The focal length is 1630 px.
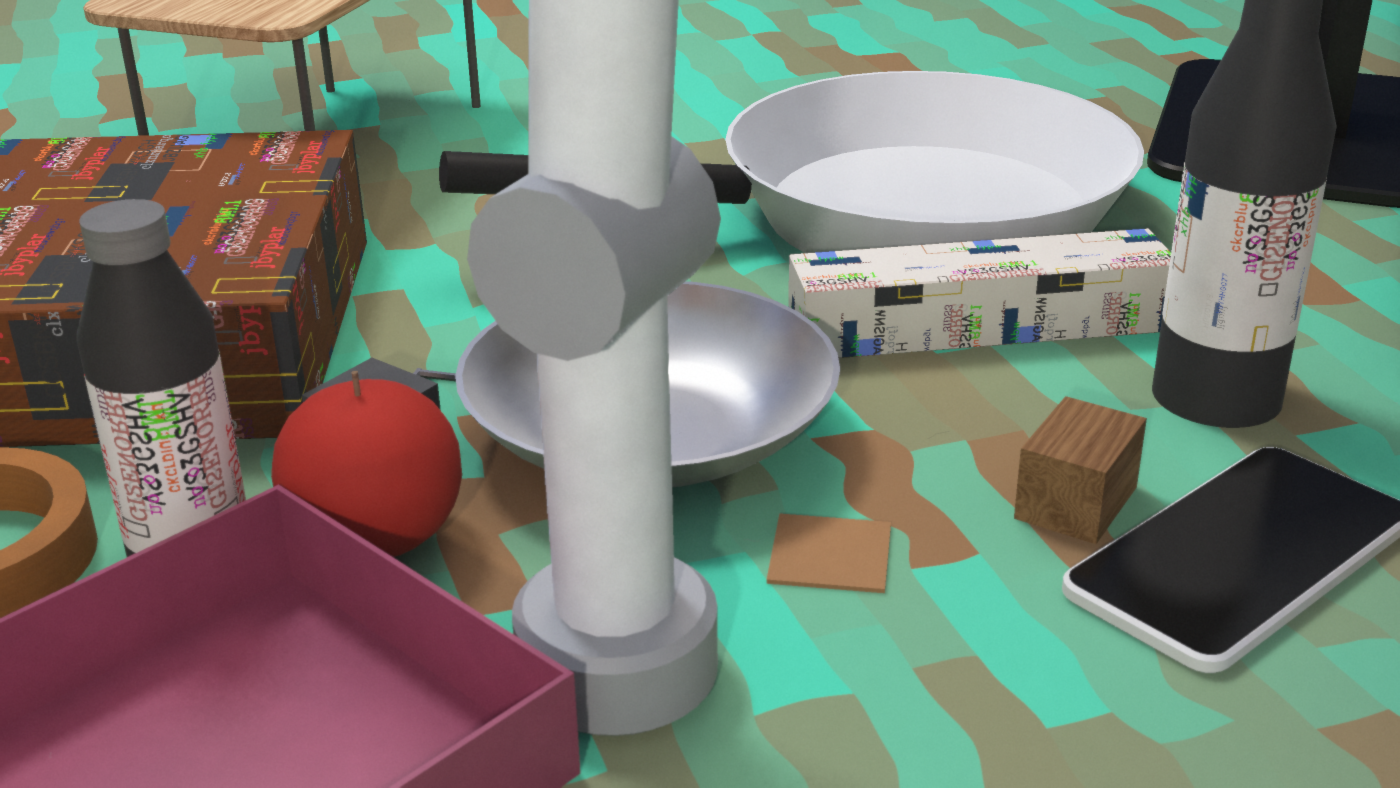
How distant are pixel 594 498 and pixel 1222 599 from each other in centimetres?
25.4

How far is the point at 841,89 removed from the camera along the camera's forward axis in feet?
3.406

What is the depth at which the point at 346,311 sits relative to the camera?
862 mm

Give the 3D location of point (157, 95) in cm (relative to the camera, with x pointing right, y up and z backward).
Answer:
(-38.7, 21.3, -115.9)

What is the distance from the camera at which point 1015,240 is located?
0.836 meters

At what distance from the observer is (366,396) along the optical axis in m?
0.643

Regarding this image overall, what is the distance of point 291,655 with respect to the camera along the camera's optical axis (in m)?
0.609

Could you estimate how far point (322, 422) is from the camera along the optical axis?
63.3 cm

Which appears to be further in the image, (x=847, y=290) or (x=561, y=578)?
(x=847, y=290)

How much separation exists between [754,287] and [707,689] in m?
0.340

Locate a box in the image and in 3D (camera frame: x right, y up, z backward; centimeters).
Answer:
(983, 292), at (14.0, 5.0, -80.3)

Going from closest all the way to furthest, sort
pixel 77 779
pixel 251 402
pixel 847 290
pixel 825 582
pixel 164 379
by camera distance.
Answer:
pixel 77 779 < pixel 164 379 < pixel 825 582 < pixel 251 402 < pixel 847 290

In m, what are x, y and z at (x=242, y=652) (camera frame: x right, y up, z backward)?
(-0.172, -0.097, -0.611)

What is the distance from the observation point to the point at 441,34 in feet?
4.180

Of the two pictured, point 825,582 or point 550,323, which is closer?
point 550,323

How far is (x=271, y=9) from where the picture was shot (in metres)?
0.904

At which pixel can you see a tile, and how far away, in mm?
(830, 553), 663 mm

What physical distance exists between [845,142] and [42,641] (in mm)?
617

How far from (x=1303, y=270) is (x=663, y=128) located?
365mm
